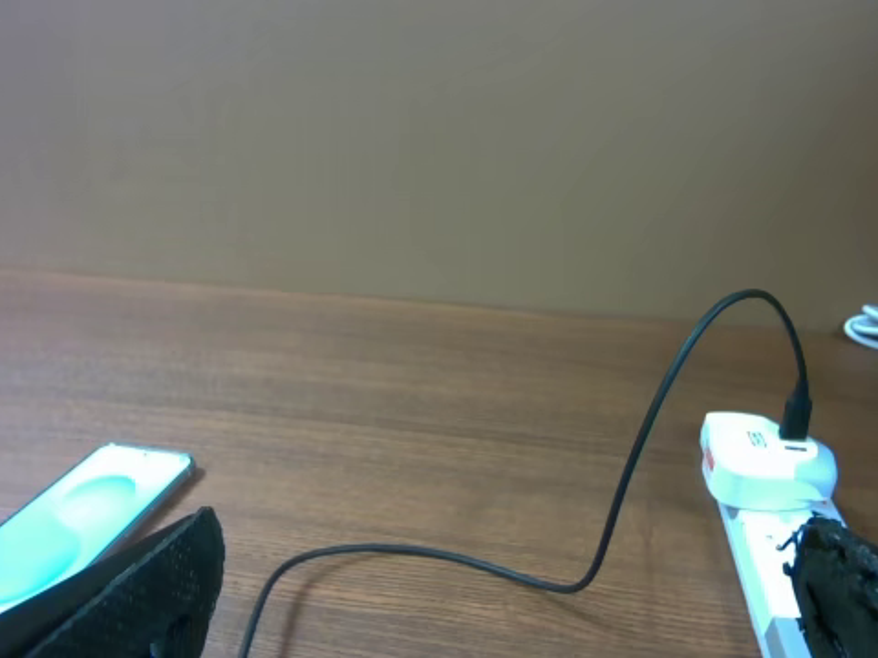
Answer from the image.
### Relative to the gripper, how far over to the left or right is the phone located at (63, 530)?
24.5 centimetres to the left

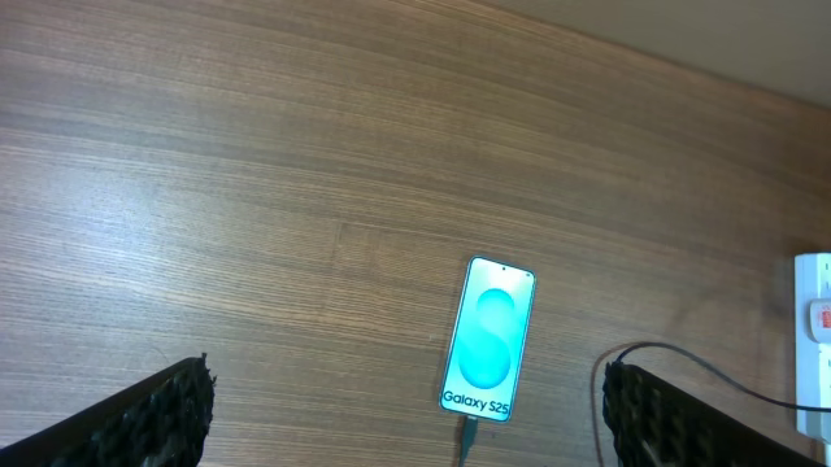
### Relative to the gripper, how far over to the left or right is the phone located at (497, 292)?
8.0 centimetres to the right

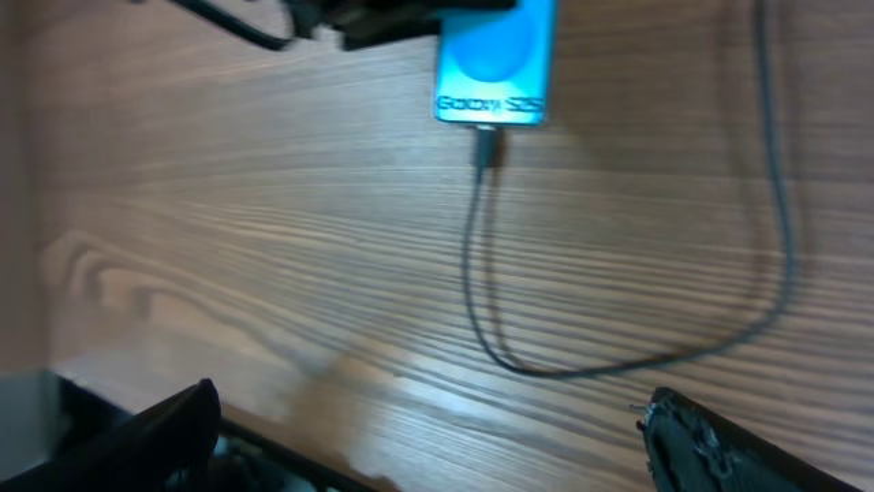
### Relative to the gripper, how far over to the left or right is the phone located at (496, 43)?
3.7 centimetres to the right

